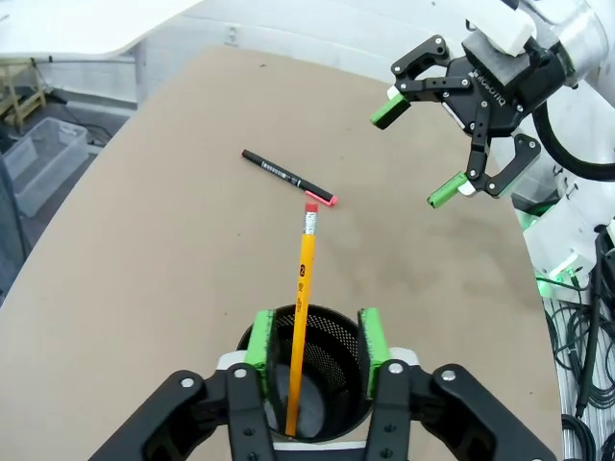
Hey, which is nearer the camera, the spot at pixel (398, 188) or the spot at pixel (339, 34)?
the spot at pixel (398, 188)
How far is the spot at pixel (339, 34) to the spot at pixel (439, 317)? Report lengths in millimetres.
1438 millimeters
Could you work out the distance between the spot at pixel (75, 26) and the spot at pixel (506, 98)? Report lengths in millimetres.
943 millimeters
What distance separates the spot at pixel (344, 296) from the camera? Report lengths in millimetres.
324 millimeters
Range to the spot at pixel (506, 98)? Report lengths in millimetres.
220 millimeters
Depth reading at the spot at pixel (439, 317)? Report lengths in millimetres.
328 millimeters
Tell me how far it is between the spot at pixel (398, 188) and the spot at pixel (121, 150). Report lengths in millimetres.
354 millimeters
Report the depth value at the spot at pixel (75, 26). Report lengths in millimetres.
625 millimeters
